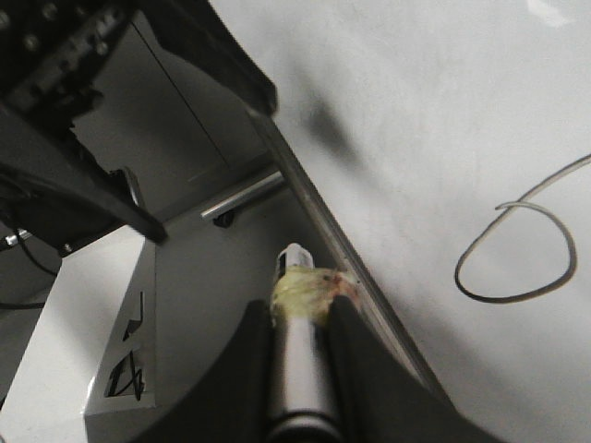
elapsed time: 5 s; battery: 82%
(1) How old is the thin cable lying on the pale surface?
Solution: I can't tell the cable's age from this photo.
(2) Tell me: the spot at (515, 350) or the point near (93, 370), which is nearer the camera?
Solution: The spot at (515, 350)
(3) What's the range from the camera to the spot at (537, 230)?
Solution: Approximately 19.3 cm
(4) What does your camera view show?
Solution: Dark gripper parts and a blurry pale object with a yellowish patch are seen near the edge of a light surface, where a thin cable curls in a loop.
(5) Give me the depth of the spot at (75, 277).
Solution: Approximately 51.7 cm
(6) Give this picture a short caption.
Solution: Dark gripper near a table edge
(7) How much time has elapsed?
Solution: 5 seconds have elapsed.
(8) what is distance of the spot at (273, 386) to the camera
Solution: Approximately 8.5 cm
